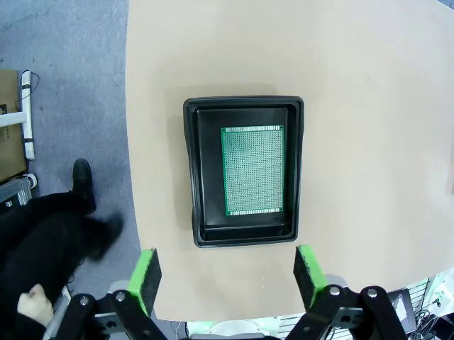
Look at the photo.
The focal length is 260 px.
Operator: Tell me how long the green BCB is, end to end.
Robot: About 12 centimeters, I think.
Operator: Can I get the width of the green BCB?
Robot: My estimate is 8 centimeters.
